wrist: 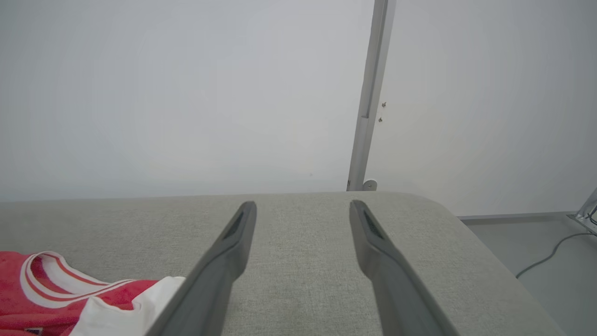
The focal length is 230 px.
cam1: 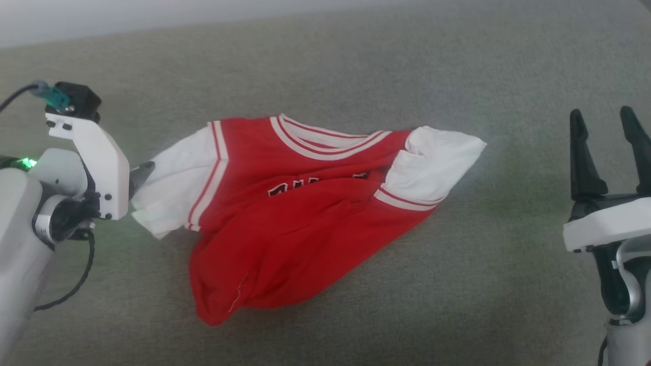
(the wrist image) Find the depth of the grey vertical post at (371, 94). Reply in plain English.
It's roughly 576 mm from the lens.

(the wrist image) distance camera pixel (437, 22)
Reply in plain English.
It's about 515 mm away.

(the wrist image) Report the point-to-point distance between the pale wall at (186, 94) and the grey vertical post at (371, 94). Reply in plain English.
425 mm

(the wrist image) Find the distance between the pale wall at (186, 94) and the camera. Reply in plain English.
That's 475 mm.

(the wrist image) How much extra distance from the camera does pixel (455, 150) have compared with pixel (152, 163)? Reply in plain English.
Something like 154 mm.

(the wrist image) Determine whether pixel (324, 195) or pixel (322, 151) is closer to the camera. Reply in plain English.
Pixel (324, 195) is in front.

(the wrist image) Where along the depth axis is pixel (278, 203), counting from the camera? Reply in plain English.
Close to 406 mm.

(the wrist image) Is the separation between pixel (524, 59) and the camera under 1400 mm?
Yes.

